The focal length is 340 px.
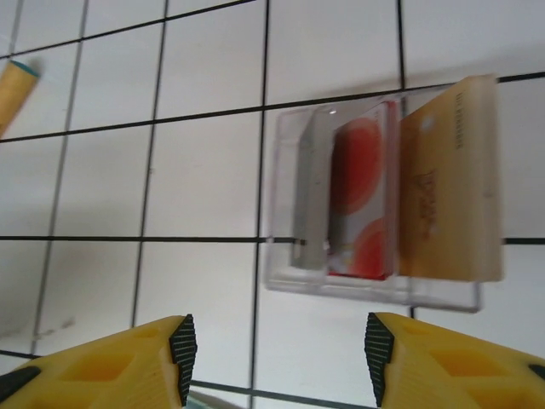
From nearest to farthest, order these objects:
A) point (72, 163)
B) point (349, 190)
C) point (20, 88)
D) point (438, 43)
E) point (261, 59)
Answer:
point (349, 190), point (438, 43), point (261, 59), point (72, 163), point (20, 88)

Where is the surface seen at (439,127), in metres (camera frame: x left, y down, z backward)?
(-0.079, -0.038, -0.158)

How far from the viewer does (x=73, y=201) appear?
0.299 m

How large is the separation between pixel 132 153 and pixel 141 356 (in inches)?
9.89

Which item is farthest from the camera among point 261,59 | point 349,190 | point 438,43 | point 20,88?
point 20,88

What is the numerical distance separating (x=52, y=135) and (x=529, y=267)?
0.396 meters

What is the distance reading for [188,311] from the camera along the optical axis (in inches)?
9.62

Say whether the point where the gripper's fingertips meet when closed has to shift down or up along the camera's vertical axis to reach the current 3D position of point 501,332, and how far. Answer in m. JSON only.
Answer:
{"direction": "down", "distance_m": 0.034}

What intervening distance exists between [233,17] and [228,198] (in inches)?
6.11

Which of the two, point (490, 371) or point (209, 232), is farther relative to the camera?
point (209, 232)

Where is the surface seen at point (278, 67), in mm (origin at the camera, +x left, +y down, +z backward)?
(-5, -108, -258)

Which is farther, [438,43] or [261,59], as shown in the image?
[261,59]

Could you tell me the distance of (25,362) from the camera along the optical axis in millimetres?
283

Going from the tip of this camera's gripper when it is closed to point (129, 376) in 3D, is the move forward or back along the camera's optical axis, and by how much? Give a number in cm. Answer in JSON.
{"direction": "back", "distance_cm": 3.2}

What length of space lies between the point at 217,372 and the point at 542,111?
26.2cm

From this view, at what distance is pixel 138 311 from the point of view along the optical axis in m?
0.257

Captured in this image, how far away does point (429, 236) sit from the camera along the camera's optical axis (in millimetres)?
160

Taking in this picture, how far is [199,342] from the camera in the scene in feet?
0.778

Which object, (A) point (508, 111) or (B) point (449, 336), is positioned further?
(A) point (508, 111)

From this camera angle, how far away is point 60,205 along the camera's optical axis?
0.995 ft

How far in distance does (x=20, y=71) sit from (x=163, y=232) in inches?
9.21

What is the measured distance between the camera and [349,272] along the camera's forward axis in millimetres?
174

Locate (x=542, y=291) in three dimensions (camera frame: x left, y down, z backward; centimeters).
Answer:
(-14.7, 4.5, -18.1)

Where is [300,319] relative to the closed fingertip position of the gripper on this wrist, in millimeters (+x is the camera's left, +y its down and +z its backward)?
(-16, 38, -125)

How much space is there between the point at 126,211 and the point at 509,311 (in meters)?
0.275

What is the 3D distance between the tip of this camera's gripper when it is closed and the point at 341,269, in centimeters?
9.3

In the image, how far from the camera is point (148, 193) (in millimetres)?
274
